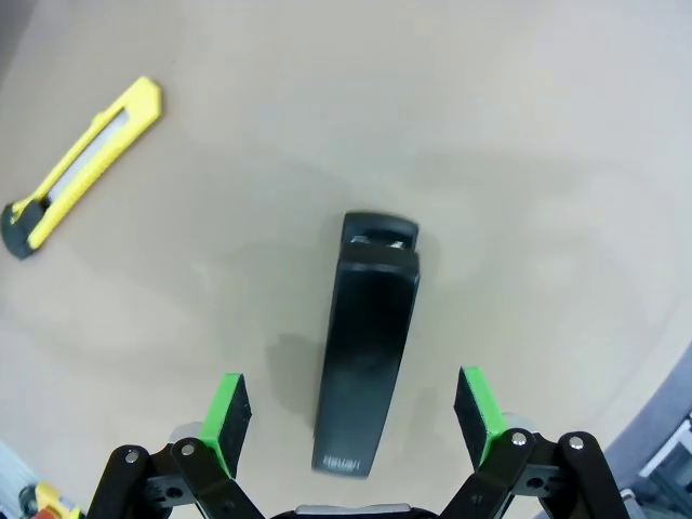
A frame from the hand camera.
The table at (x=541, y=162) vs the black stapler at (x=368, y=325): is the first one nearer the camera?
No

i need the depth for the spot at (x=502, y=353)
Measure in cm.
18.4

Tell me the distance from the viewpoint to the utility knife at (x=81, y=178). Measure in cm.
16.9

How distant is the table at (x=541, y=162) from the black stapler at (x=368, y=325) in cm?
11.0

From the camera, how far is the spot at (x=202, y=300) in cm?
18.7

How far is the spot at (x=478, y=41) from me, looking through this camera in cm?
14.7

